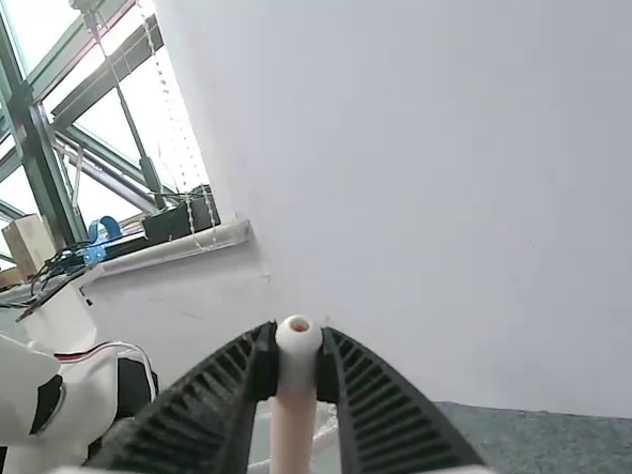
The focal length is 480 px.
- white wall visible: Yep
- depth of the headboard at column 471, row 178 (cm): Headboard not visible
